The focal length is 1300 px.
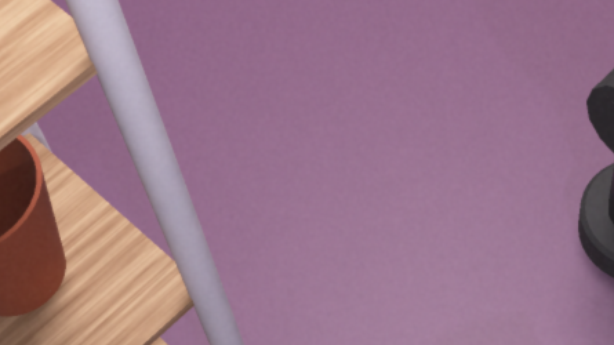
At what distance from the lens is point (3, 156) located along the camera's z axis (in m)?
0.797

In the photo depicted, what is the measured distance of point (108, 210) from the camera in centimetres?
85.7

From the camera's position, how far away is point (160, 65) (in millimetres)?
1236

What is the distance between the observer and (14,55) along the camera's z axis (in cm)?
62.2

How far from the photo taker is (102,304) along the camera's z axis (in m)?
0.819

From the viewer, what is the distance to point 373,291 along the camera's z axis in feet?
3.541
